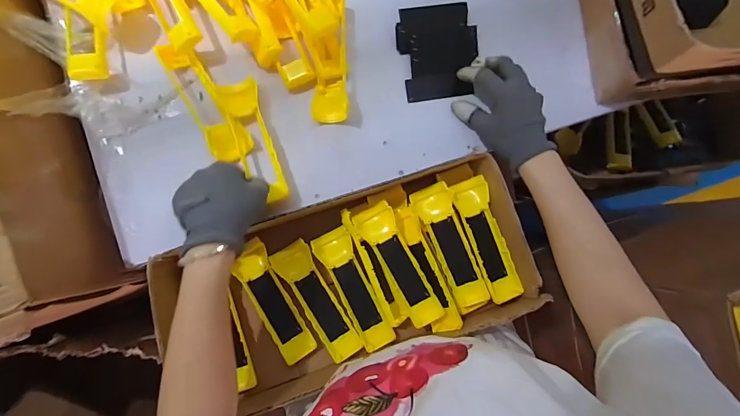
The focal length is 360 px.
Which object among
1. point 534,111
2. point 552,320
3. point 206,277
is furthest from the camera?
point 552,320

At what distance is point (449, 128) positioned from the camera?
0.49 metres

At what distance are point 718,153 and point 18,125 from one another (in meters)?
1.19

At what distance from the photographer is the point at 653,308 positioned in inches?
14.39

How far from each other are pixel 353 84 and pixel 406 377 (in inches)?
14.39

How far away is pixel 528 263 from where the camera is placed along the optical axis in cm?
45.3

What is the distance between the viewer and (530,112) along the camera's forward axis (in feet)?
1.46

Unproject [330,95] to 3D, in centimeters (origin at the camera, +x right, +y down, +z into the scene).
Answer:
(-5.0, -14.4, 46.1)

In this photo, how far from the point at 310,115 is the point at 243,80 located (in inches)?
3.85

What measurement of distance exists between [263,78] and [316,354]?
14.60 inches

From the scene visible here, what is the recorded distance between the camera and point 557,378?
326 mm

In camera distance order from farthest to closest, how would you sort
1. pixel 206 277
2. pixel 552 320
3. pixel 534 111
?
pixel 552 320, pixel 534 111, pixel 206 277

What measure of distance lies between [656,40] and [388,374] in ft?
1.47

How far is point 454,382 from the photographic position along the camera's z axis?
286mm

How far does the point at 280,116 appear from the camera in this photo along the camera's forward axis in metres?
0.47

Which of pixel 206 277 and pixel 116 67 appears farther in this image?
pixel 116 67

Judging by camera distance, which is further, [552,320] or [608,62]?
[552,320]

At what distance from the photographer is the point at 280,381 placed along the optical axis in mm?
462

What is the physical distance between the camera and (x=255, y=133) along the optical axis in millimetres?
464

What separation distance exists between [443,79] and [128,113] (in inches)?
16.13

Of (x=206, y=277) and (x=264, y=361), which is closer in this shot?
(x=206, y=277)

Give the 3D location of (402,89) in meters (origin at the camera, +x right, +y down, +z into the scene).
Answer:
(0.044, -0.159, 0.487)

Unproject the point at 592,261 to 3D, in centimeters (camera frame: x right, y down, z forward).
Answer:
(24.4, 5.8, 39.7)
